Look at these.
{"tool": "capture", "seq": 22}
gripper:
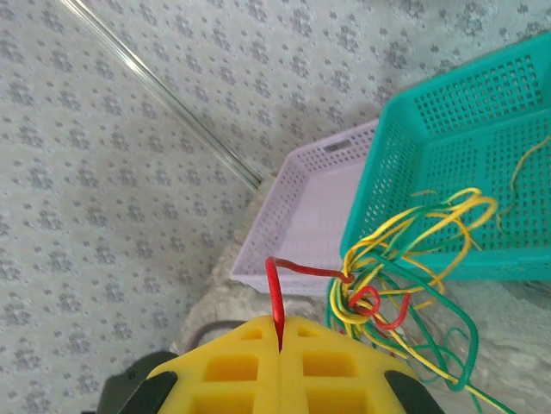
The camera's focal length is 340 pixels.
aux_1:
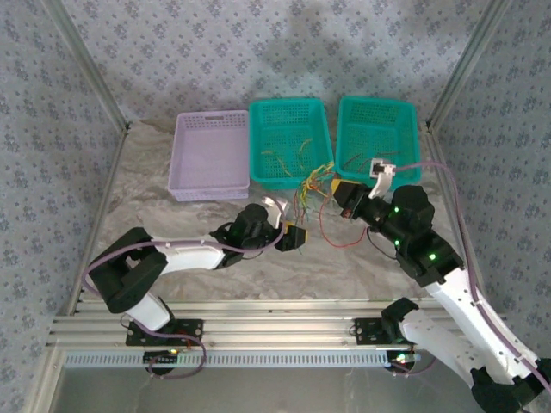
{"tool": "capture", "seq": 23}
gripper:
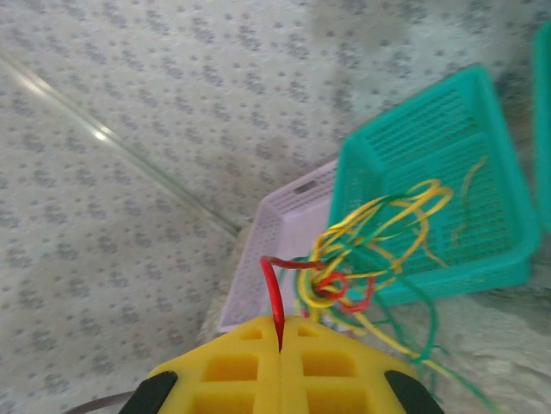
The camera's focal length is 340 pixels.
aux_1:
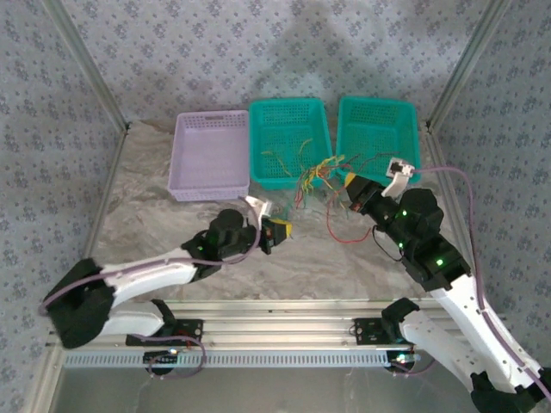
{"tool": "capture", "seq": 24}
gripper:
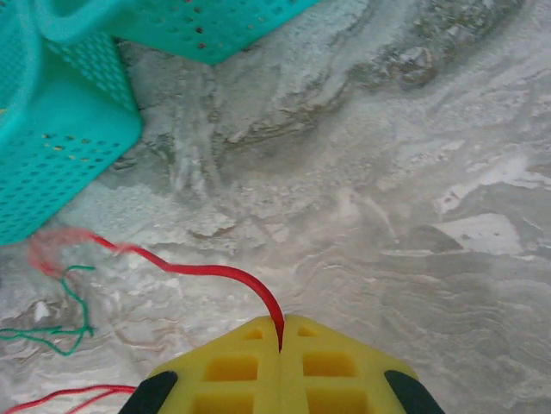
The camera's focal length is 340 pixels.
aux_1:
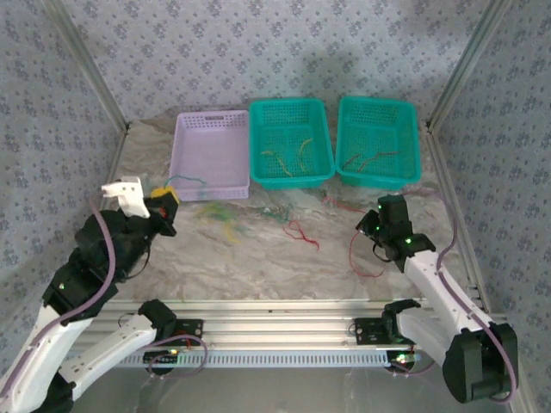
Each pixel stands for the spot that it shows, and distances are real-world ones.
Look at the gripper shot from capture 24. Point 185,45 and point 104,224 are 16.6 centimeters apart.
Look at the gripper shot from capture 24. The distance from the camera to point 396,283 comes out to 17.6 centimeters.
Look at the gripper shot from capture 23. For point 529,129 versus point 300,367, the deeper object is point 529,129.
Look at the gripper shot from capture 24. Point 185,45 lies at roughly 21.1 centimeters from the camera.
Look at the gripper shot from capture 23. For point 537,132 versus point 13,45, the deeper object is point 13,45.
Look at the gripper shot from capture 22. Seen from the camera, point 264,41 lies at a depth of 64.7 centimeters.
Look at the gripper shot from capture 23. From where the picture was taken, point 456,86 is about 52.0 centimeters away.
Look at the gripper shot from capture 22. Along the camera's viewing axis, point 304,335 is 8.2 centimeters out.
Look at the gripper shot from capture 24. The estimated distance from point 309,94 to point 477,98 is 9.5 centimeters.
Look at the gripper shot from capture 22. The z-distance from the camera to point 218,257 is 93.3 centimeters.
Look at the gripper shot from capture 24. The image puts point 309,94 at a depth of 21.5 centimeters.
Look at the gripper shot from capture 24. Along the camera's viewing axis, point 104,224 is 28.7 centimeters out.
